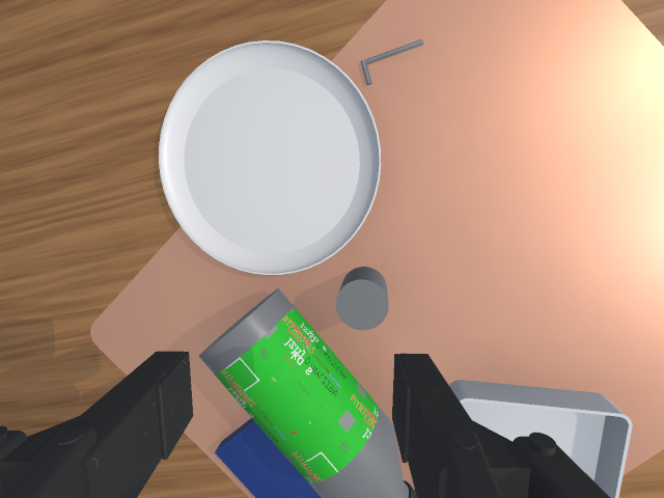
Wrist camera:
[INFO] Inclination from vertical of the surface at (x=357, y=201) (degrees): 68 deg
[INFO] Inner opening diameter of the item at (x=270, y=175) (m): 0.153 meters
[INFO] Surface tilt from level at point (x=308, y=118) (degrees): 0 deg
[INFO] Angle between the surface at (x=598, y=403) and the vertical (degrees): 0 deg
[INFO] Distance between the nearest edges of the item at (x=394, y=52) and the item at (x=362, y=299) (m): 0.123 meters
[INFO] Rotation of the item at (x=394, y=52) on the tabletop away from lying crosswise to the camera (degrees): 17 deg
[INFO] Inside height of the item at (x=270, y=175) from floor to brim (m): 0.009 meters
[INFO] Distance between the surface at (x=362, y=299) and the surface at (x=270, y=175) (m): 0.109 meters
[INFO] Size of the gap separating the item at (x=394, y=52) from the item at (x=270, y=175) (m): 0.011 meters
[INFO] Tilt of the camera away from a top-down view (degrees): 11 deg
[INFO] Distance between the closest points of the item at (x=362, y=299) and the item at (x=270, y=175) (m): 0.017 meters
